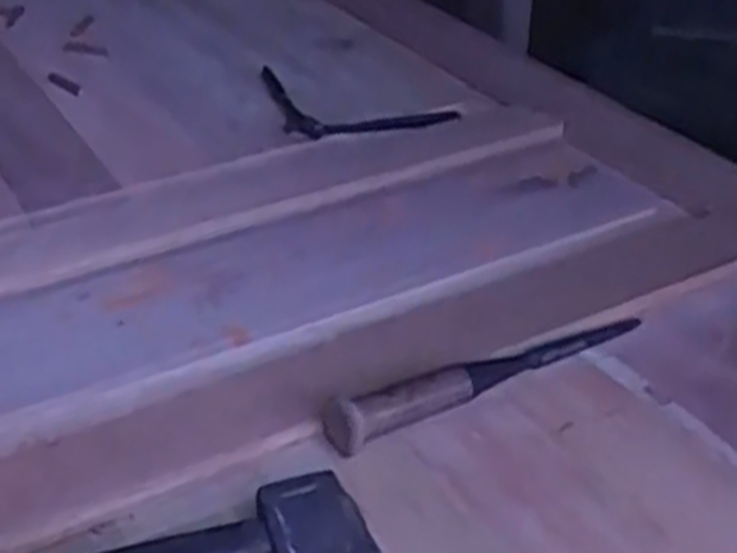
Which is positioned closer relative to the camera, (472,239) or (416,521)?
(416,521)

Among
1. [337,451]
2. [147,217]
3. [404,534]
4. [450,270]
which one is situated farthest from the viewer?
[147,217]

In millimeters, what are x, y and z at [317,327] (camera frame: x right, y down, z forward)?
(-47, 47, 946)

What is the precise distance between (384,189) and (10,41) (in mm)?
757

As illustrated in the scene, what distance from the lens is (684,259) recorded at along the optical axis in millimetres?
1014

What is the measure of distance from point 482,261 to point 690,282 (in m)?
0.20

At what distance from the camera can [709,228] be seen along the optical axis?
1.06 meters

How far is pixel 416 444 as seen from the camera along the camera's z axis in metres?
0.80

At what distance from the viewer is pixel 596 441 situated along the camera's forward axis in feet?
2.65

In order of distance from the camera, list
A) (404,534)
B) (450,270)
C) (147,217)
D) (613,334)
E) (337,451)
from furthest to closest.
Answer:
(147,217) → (450,270) → (613,334) → (337,451) → (404,534)

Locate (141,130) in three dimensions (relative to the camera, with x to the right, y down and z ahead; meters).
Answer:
(-0.292, -0.187, 1.312)

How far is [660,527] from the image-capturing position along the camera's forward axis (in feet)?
2.42

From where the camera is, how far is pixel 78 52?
1.48m

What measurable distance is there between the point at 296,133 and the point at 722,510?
2.370ft

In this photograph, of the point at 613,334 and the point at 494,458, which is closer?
the point at 494,458

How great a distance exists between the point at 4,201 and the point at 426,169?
1.545 feet

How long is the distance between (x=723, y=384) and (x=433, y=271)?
0.29 m

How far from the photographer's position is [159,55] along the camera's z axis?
4.989 feet

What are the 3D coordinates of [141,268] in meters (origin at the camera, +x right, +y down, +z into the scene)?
(-0.224, -0.008, 1.007)

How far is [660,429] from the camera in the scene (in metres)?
0.83

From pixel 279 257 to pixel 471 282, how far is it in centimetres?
19.5

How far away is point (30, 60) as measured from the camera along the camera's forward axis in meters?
1.49

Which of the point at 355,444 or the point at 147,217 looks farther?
the point at 147,217
